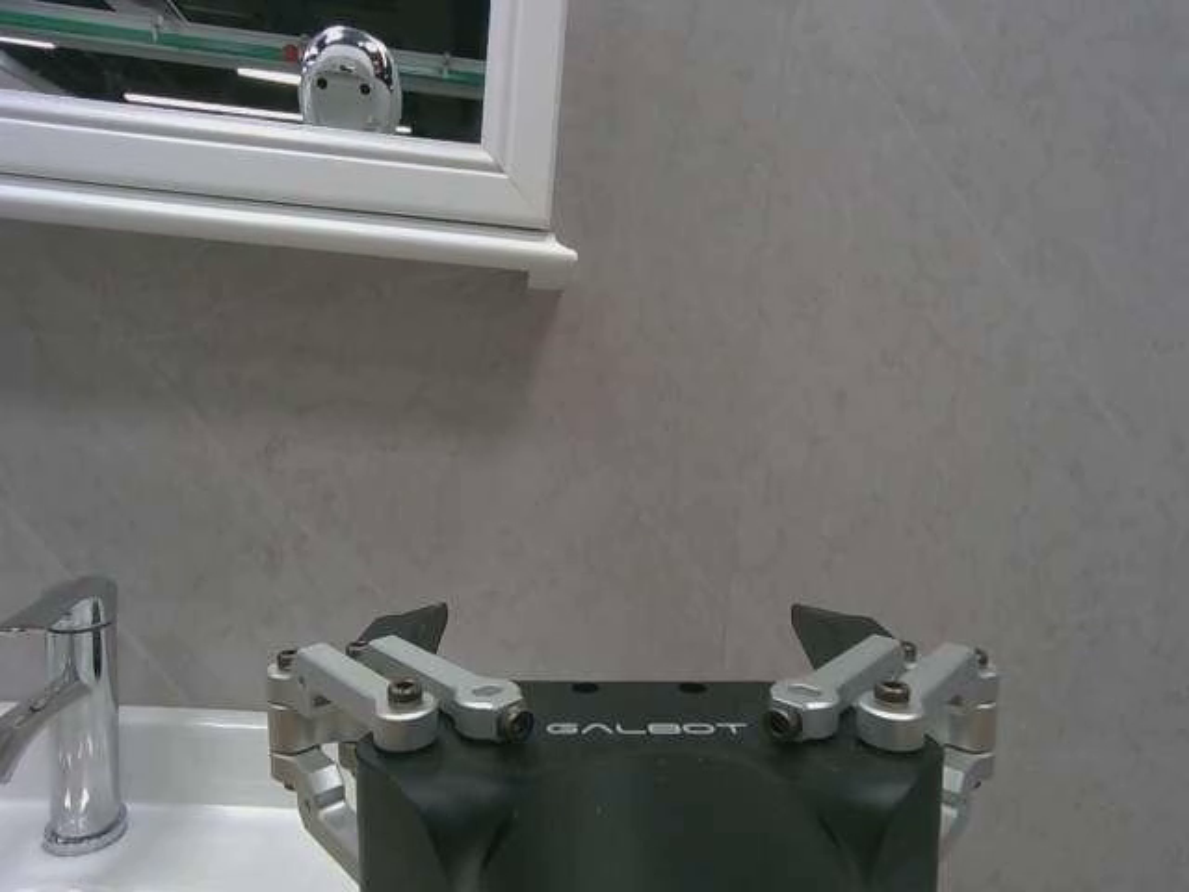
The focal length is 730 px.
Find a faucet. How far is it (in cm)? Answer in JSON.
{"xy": [77, 705], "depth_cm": 48.3}
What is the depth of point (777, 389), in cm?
56.8
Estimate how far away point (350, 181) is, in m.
0.431
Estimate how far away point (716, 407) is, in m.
0.568
